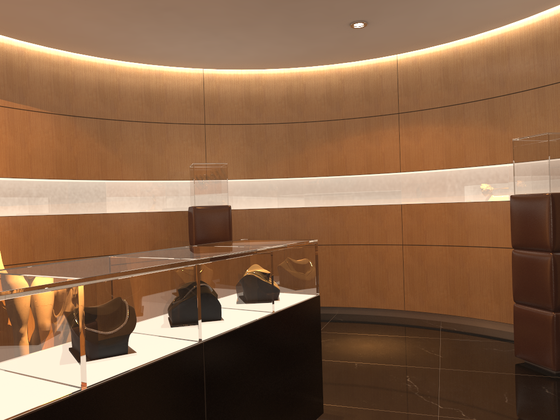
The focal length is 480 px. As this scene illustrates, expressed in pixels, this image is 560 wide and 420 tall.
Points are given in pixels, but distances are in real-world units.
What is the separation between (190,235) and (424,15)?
11.4 feet

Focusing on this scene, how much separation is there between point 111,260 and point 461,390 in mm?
2882

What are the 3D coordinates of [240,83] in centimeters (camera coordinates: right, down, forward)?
(-53, -171, 657)

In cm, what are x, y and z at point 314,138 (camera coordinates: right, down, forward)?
(46, -97, 653)

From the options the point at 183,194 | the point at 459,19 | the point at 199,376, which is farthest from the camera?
the point at 183,194

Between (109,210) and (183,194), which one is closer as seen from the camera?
(109,210)

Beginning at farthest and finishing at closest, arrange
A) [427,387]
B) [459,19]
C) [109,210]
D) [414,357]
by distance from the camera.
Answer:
[109,210] > [459,19] > [414,357] > [427,387]

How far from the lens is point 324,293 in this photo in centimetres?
652

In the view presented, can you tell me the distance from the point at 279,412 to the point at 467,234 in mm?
3727

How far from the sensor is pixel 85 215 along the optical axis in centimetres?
575

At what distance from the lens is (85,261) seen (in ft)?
7.27

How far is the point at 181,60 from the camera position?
602cm

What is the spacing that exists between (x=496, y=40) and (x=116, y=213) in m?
4.84

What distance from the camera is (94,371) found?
65.7 inches

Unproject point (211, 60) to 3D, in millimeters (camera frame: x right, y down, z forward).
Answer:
(-851, -1862, 6059)

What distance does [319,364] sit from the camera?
322cm

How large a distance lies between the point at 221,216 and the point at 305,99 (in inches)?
81.5

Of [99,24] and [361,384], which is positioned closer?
[361,384]

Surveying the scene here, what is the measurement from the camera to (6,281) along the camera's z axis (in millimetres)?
1605

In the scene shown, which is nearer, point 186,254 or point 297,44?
point 186,254

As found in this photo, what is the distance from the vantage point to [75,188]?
5684 mm

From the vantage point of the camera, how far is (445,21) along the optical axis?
497 cm

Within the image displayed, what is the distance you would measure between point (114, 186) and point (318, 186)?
262 cm
